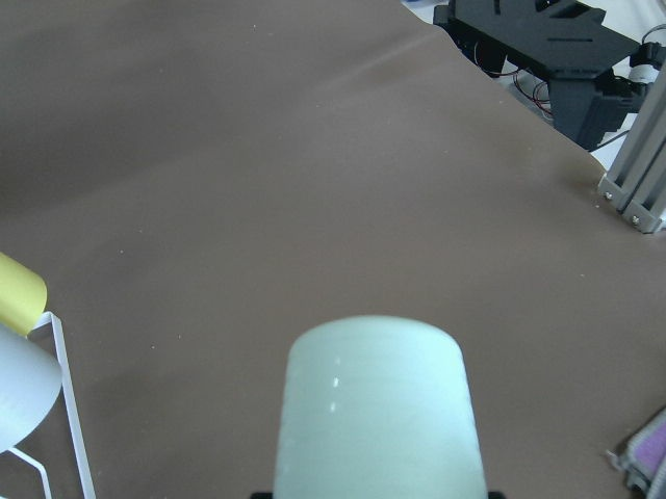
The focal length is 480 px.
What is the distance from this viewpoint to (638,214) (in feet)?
1.441

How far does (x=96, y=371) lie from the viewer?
1.351 feet

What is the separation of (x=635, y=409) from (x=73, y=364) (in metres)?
0.454

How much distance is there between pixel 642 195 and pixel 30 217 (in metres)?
0.617

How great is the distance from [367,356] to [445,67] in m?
0.575

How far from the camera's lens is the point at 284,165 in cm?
54.2

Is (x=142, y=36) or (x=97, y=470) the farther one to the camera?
(x=142, y=36)

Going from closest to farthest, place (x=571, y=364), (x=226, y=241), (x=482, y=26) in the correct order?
(x=571, y=364) < (x=226, y=241) < (x=482, y=26)

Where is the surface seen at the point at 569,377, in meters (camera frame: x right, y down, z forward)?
(0.183, 0.101, 0.373)

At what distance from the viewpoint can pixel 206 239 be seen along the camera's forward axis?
0.488 metres

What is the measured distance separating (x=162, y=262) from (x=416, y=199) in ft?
0.863

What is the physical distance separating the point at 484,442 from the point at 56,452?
1.068ft

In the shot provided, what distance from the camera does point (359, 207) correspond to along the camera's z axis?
49.5cm

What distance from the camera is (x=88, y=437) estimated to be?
37.8 cm

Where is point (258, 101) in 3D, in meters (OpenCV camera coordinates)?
(-0.097, -0.188, 0.617)

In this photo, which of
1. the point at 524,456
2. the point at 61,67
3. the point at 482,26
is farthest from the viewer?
the point at 61,67

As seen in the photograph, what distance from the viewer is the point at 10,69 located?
0.718m

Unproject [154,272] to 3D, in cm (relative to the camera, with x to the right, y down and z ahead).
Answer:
(-17.5, 2.4, 46.9)

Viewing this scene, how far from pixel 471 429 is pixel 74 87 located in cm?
72.9

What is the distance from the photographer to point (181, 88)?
64.9 cm

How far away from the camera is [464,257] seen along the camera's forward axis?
44.8 centimetres

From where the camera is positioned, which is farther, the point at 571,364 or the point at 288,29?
the point at 288,29

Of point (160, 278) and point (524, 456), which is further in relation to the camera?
point (160, 278)
